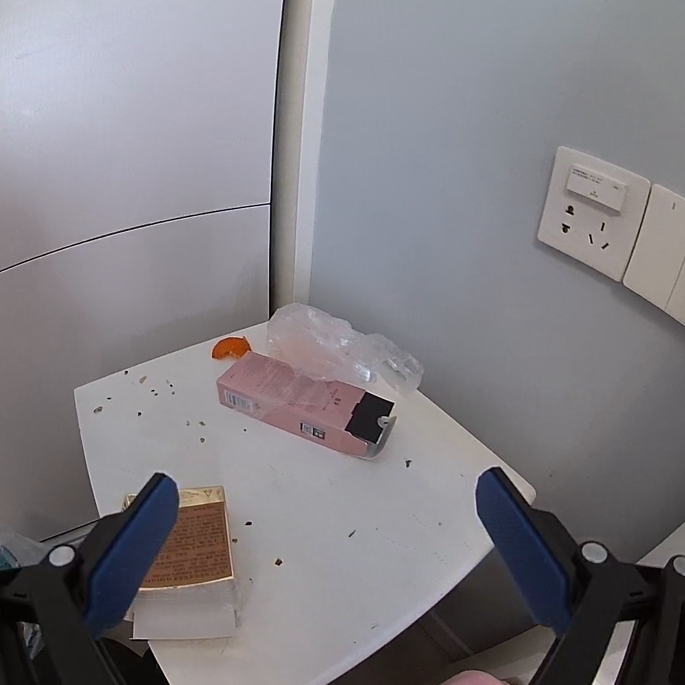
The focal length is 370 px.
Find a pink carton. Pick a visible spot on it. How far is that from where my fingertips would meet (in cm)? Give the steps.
Where the fingertips would meet: pixel (329, 479), depth ≈ 12.9 cm
Pink carton: pixel (347, 419), depth ≈ 31.9 cm
Ahead = object depth - fingertip depth = 31.9 - 12.9 = 19.0 cm
Right of the fingertips ≈ 1.7 cm
Down from the fingertips ≈ 0.0 cm
Total distance = sqrt(ahead^2 + right^2 + down^2) = sqrt(19.0^2 + 1.7^2 + 0.0^2) = 19.1 cm
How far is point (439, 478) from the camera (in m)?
0.312
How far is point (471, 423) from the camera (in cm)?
42.8
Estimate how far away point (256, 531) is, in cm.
25.2
